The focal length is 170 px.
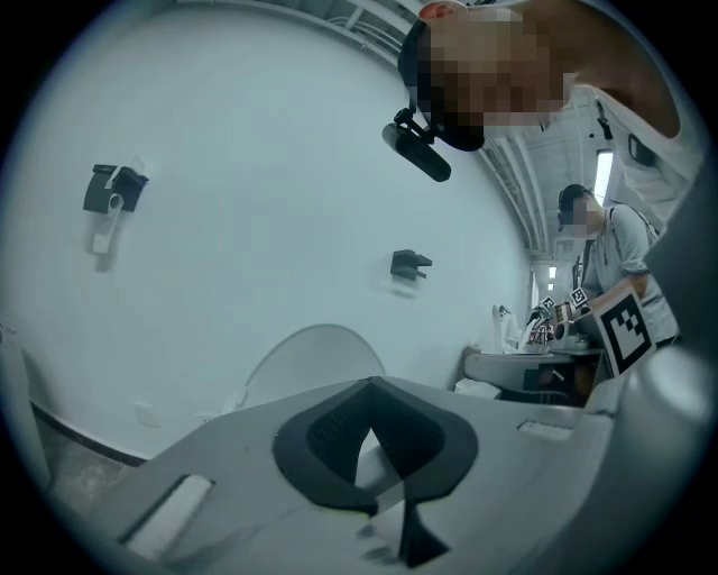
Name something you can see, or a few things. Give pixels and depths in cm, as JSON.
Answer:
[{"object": "lid", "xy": [307, 359], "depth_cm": 26.8}]

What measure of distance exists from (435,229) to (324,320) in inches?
30.50

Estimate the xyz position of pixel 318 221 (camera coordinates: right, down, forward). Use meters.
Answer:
(-0.153, -0.221, 0.547)

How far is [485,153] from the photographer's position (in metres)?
1.373

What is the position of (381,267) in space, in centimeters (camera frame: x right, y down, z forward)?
(7.9, -7.7, 69.6)

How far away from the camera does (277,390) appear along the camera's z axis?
0.230 metres

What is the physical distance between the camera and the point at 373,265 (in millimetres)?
673

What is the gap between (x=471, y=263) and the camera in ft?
3.798

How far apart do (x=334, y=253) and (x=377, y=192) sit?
13.46 inches

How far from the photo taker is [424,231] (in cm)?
84.1

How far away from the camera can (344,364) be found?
0.305 metres

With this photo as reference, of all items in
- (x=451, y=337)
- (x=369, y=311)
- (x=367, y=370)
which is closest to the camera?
(x=367, y=370)

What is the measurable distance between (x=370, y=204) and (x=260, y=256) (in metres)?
0.464

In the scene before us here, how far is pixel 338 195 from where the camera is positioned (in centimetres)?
58.2

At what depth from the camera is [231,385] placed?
403mm

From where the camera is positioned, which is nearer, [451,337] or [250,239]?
[250,239]

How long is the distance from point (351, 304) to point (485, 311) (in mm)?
1384

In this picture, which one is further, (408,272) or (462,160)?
(462,160)
